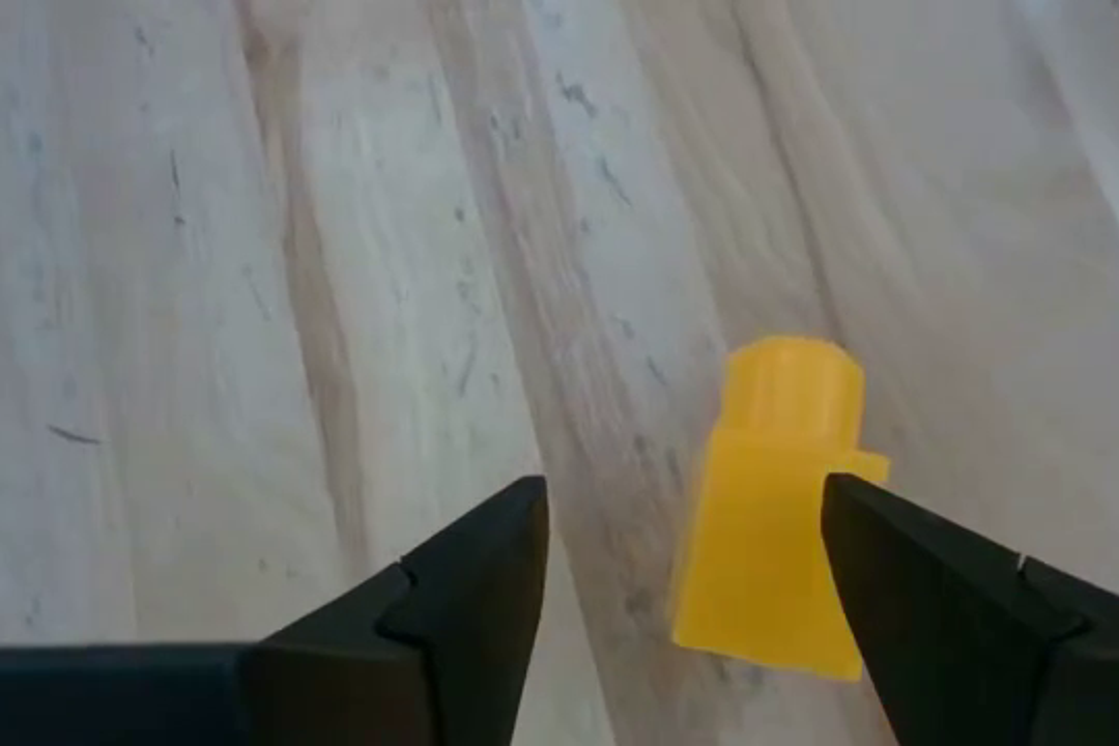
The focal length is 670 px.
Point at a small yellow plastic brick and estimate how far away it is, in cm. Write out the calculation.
Location: (759, 612)
Opposite edges: (763, 664), (807, 339)
Span in pixels = √((807 - 763)² + (664 - 339)²) = 328 px
Real span ≈ 5.8 cm
Distance = focal length × real span / span in pixels = 670 × 5.8 / 328 = 11.8 cm
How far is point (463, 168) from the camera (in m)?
0.160
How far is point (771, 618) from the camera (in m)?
0.115
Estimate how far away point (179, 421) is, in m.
0.152
